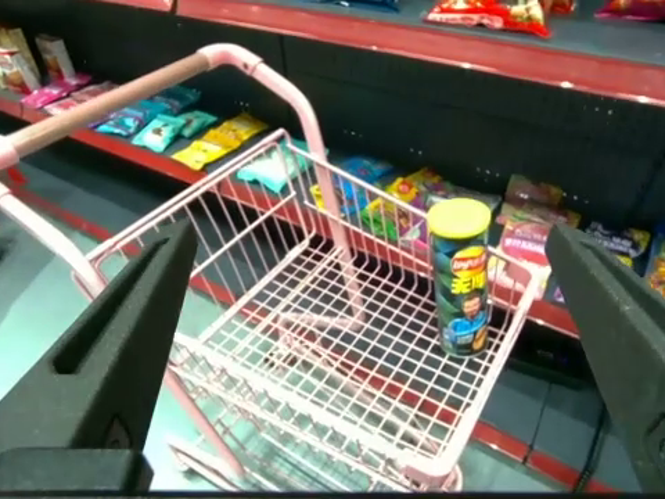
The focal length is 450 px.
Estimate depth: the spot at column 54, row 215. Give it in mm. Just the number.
1754
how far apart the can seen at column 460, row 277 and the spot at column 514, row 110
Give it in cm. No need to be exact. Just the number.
54
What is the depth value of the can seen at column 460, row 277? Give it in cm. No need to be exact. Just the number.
50
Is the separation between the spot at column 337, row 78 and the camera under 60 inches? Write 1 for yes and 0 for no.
1
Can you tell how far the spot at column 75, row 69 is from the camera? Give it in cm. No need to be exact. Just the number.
159
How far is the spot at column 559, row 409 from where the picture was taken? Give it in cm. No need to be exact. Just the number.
104
